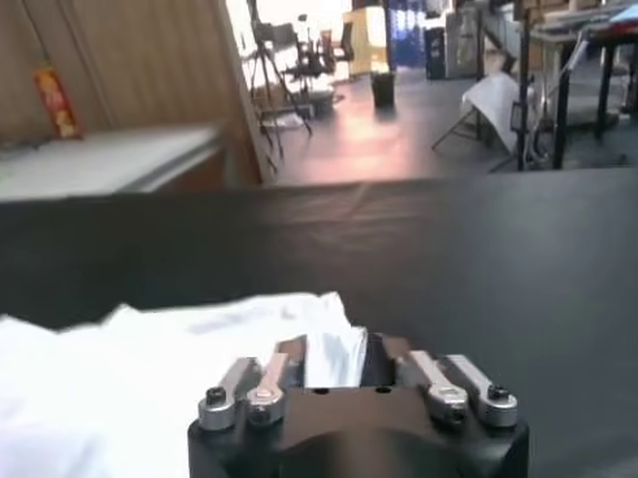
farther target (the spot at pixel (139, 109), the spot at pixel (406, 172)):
The spot at pixel (406, 172).
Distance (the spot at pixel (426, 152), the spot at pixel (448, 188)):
2.91 m.
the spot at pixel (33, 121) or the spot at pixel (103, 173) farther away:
The spot at pixel (33, 121).
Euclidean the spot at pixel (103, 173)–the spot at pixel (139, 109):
0.68 m.
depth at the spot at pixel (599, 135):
2.85 m.
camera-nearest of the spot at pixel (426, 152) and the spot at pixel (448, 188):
The spot at pixel (448, 188).
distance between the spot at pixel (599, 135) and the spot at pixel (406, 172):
1.32 m.
